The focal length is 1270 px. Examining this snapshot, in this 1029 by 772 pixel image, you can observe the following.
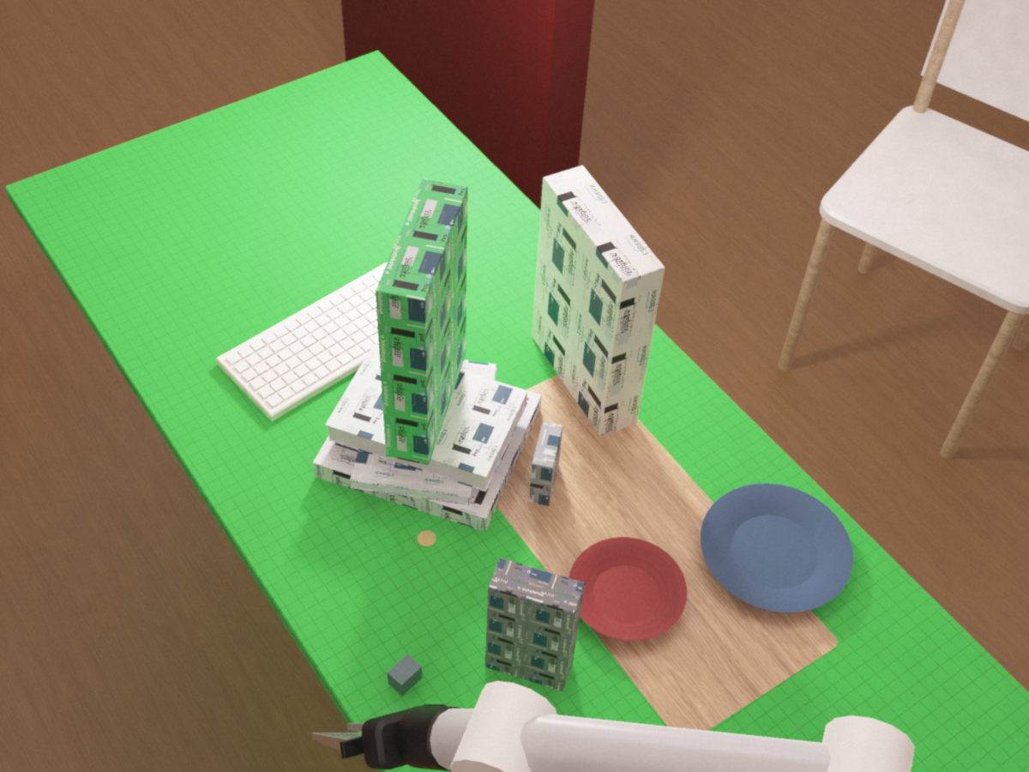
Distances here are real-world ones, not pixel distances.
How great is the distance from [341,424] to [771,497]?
0.545 m

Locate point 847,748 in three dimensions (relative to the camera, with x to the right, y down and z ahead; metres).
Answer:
(0.252, 0.274, 0.961)

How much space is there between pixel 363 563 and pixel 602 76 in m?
2.165

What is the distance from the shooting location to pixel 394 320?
134.4 centimetres

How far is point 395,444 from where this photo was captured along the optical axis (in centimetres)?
151.2

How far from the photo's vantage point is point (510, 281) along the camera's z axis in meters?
1.844

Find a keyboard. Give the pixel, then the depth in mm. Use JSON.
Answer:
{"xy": [307, 349], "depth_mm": 1726}

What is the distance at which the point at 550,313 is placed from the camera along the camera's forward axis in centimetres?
168.0

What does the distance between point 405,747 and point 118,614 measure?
4.349 feet

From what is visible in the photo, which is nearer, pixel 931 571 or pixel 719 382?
pixel 931 571

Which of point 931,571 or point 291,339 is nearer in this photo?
point 291,339

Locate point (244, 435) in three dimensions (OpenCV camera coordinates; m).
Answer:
(-0.349, 0.064, 1.646)

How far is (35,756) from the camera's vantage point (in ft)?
6.968

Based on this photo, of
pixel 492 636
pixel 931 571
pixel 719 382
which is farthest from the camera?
pixel 719 382

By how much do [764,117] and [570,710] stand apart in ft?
7.333

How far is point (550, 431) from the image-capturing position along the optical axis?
156.5 centimetres

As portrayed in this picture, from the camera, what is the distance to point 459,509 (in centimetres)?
154.7

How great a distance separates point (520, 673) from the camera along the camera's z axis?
143.1 centimetres
